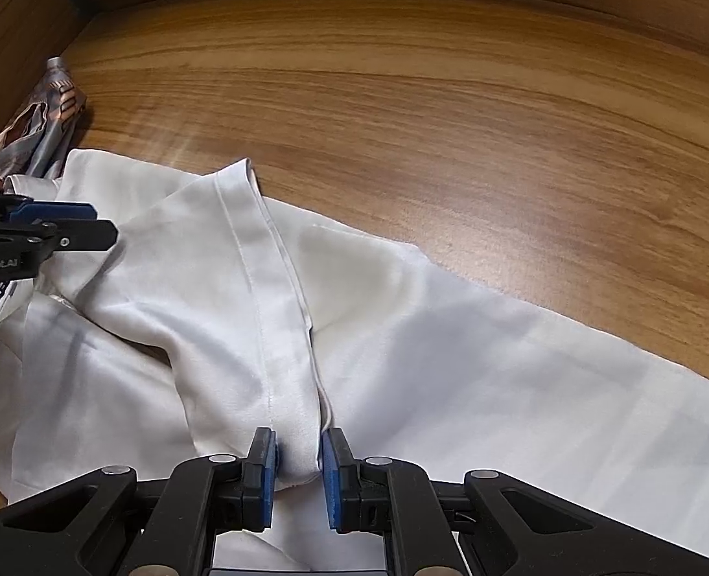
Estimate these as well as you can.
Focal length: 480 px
the table seen at 499,85 distance from viewpoint (centimeters) = 26
the spot at 608,0 z-depth (centimeters) = 24
distance the spot at 139,173 to the table seen at 499,85 (centimeters) = 24
the spot at 538,253 / the spot at 488,140 distance (centimeters) = 7
nearest pick (the spot at 488,140, the spot at 630,476) = spot at 630,476
the spot at 538,253 distance to camera (centimeters) = 21
Euclidean the spot at 608,0–the spot at 559,464 (centimeters) = 27
